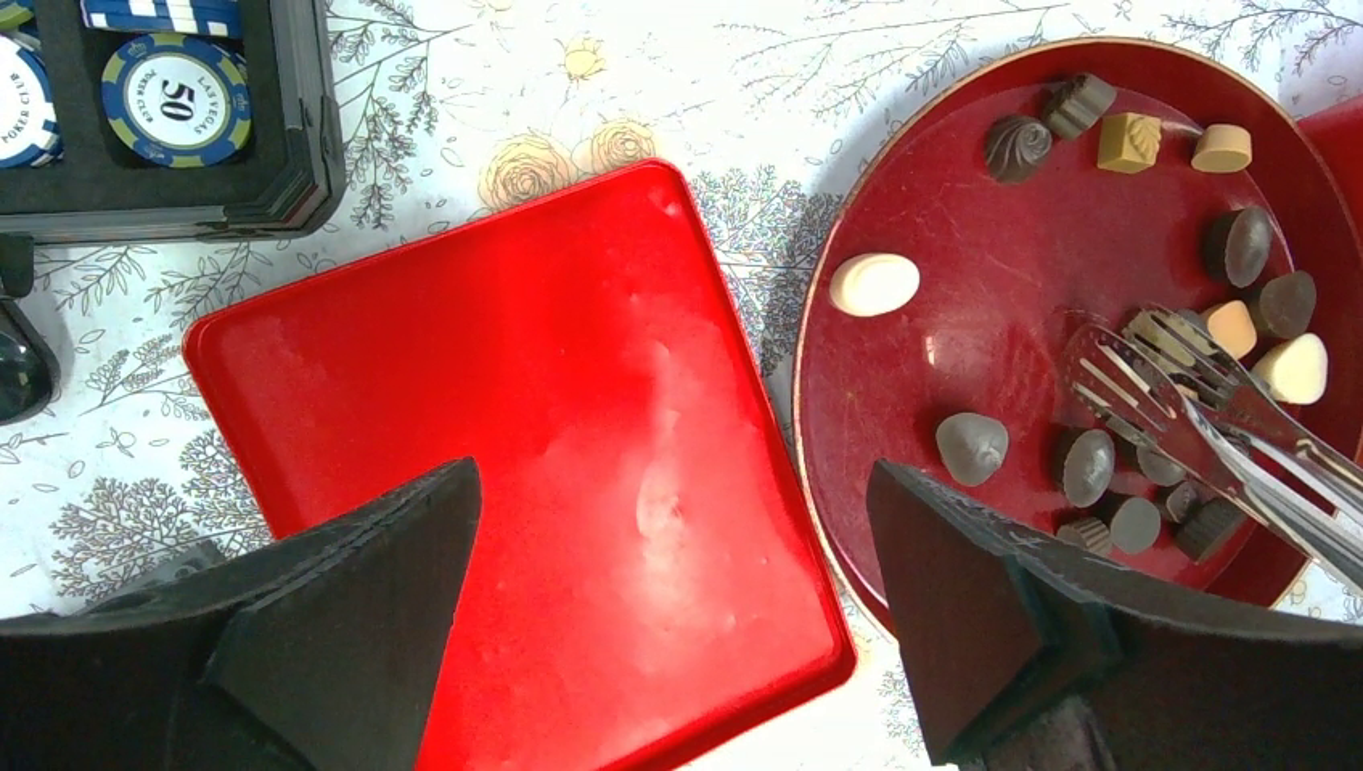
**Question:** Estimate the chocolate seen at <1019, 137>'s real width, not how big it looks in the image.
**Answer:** It measures about 2.6 centimeters.

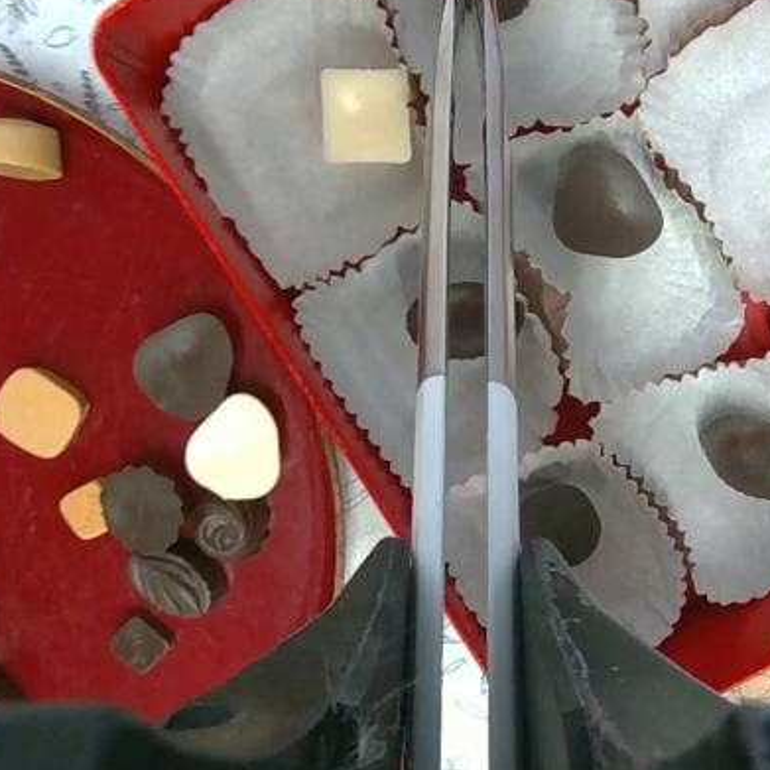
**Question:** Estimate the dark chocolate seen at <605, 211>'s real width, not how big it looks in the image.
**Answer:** It measures about 3.2 centimeters.

